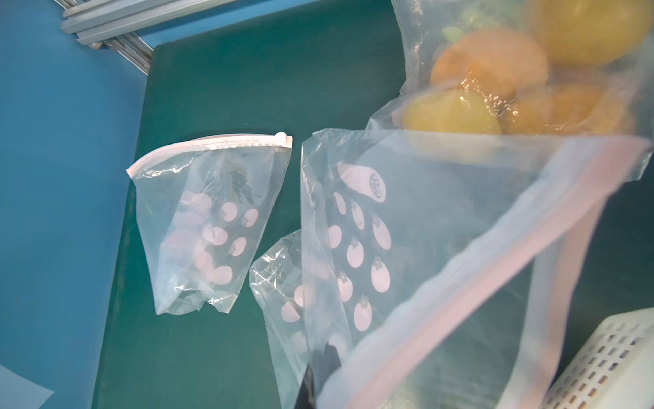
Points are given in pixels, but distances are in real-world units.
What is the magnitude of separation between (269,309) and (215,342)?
87mm

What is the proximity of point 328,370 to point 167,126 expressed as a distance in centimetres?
42.4

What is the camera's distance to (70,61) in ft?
1.186

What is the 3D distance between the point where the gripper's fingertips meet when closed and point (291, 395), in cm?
20.6

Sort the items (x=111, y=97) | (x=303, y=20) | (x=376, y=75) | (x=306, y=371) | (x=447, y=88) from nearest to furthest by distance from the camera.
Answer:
(x=306, y=371)
(x=447, y=88)
(x=376, y=75)
(x=303, y=20)
(x=111, y=97)

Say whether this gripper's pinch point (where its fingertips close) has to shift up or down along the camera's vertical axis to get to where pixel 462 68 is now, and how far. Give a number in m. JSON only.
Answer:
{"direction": "up", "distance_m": 0.171}

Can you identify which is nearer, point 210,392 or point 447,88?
point 447,88

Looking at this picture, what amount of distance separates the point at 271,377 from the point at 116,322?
262mm

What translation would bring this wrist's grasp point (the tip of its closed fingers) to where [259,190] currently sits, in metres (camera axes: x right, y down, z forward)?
(-0.082, -0.085, 0.198)

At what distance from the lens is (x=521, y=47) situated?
18.3 centimetres

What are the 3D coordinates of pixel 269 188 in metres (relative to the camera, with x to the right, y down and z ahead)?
(-0.068, -0.036, 0.292)

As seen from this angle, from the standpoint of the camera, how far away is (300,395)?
0.223ft

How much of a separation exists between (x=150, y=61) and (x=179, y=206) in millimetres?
292

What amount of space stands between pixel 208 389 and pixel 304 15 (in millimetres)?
483

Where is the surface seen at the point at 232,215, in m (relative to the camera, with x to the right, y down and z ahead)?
(-0.116, -0.004, 0.292)

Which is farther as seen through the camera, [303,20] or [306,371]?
[303,20]

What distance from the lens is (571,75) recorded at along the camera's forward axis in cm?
18.0

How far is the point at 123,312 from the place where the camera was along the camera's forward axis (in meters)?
0.339

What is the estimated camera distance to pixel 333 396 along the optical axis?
6.6 centimetres

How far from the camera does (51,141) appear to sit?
0.343 metres

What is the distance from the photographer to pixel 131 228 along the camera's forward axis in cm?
35.4

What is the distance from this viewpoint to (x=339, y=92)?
0.957ft

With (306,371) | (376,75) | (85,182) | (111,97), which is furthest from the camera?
(111,97)

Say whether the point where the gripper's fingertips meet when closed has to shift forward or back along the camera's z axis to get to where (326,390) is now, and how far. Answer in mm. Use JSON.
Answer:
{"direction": "back", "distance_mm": 26}

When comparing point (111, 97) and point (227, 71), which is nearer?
point (227, 71)

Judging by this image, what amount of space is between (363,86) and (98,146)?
45.1 cm

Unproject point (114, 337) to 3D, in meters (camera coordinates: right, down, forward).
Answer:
(-0.308, 0.163, 0.337)
